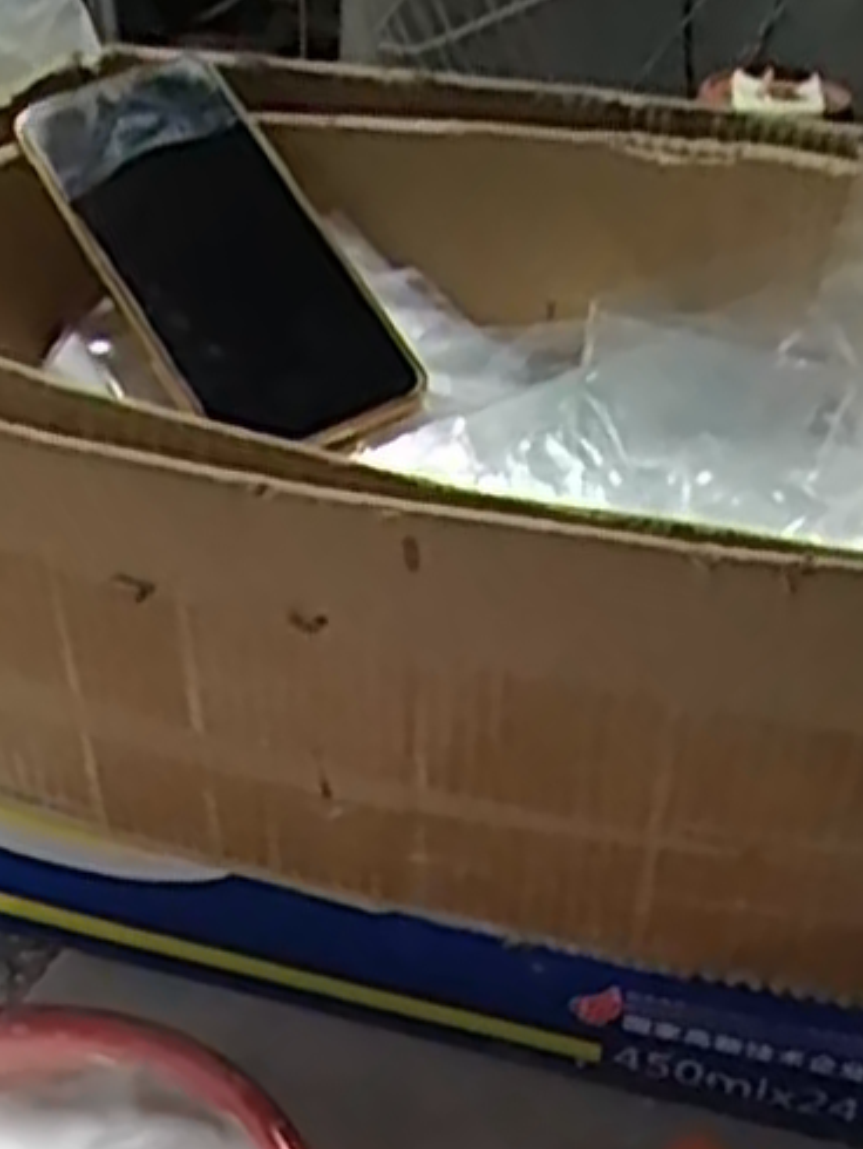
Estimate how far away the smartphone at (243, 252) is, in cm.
54.9
